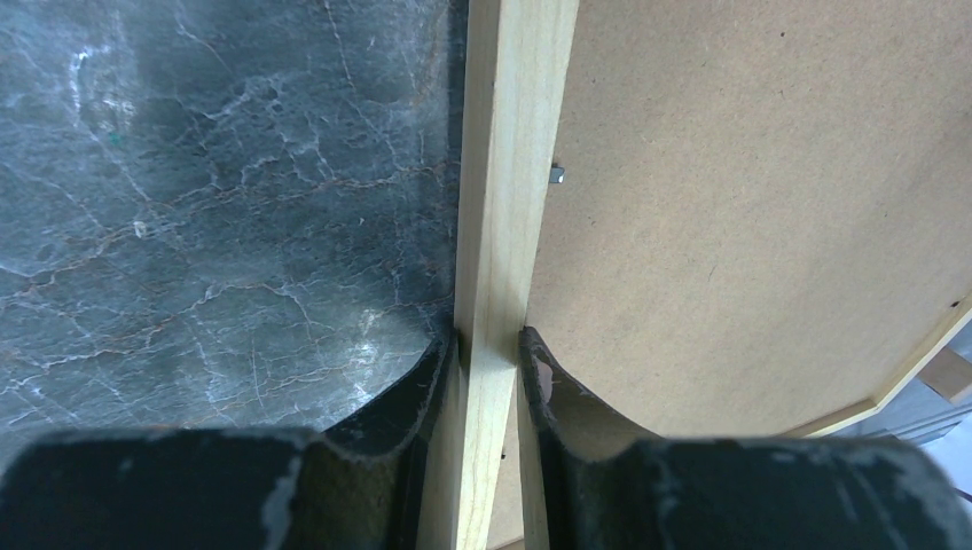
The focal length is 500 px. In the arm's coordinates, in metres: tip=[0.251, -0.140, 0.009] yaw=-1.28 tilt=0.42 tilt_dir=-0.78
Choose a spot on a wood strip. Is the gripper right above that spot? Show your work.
Wood strip: at (520, 31)
Where the gripper would land: (487, 338)
Error right in the image ≈ 0.006 m
Error up in the image ≈ 0.086 m
Image right, in the arm's axes = (cos(yaw), sin(yaw)) = (cos(-1.28), sin(-1.28)) = (0.287, -0.958)
Image up, in the arm's axes = (-sin(yaw), cos(yaw)) = (0.958, 0.287)
Move = error right · image right + error up · image up = 0.006 · (0.287, -0.958) + 0.086 · (0.958, 0.287) = (0.084, 0.019) m
Goal = tip + move = (0.251, -0.140) + (0.084, 0.019) = (0.335, -0.121) m
Distance to move = √(0.084² + 0.019²) = 0.086 m
Lined up (within 0.02 m)? 0.086 ≥ 0.02, so no
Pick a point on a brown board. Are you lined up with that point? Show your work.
Brown board: at (754, 272)
Where the gripper would land: (487, 338)
Error right in the image ≈ 0.109 m
Error up in the image ≈ -0.009 m (measured in the arm's xy plane; from this camera angle, the point appears above the landing spot)
Image right, in the arm's axes = (cos(yaw), sin(yaw)) = (cos(-1.28), sin(-1.28)) = (0.287, -0.958)
Image up, in the arm's axes = (-sin(yaw), cos(yaw)) = (0.958, 0.287)
Move = error right · image right + error up · image up = 0.109 · (0.287, -0.958) + (-0.009) · (0.958, 0.287) = (0.023, -0.107) m
Goal = tip + move = (0.251, -0.140) + (0.023, -0.107) = (0.274, -0.247) m
Distance to move = √(0.023² + (-0.107)²) = 0.109 m
Lined up (within 0.02 m)? 0.109 ≥ 0.02, so no
